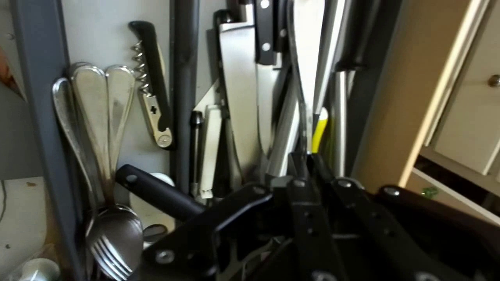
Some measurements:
<question>Starting at the middle of the photo, does the path to the corkscrew head away from or towards the left border?
A: towards
B: away from</question>
<answer>A</answer>
<question>If this photo were printed and then turned round through a full circle, which side would the corkscrew be on, left or right?
A: left
B: right</question>
<answer>A</answer>
<question>To drag the black handle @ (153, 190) toward the centre of the photo, which way should it be pulled, left or right?
A: left
B: right</question>
<answer>B</answer>
